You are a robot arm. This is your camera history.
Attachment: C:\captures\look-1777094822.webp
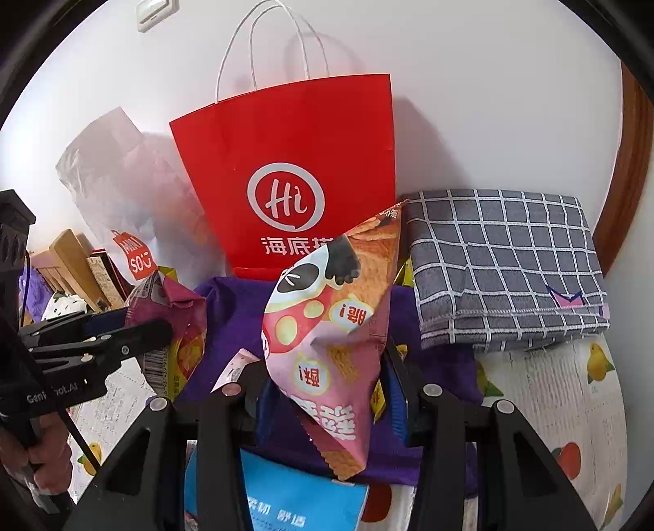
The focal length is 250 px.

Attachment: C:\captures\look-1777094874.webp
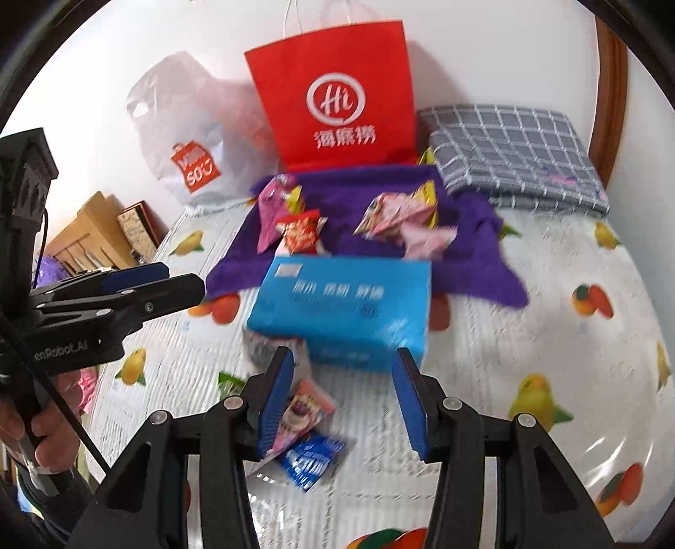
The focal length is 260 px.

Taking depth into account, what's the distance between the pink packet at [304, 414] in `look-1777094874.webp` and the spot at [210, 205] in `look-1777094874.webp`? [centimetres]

44.3 centimeters

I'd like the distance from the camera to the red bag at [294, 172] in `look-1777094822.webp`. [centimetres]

22.4 centimeters

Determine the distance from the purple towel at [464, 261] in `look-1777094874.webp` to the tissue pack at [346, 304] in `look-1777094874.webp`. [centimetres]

13.4 centimeters

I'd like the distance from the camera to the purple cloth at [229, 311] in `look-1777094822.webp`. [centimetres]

33.8 centimeters

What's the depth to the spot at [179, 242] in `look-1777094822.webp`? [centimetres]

30.1 centimeters

